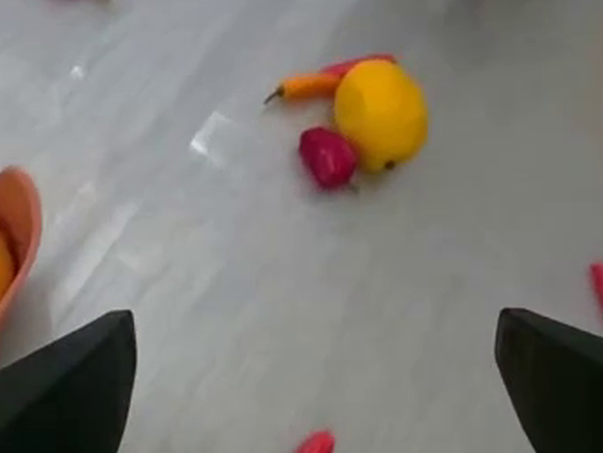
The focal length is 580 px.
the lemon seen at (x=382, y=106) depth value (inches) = 12.9
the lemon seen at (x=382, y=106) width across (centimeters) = 5.0
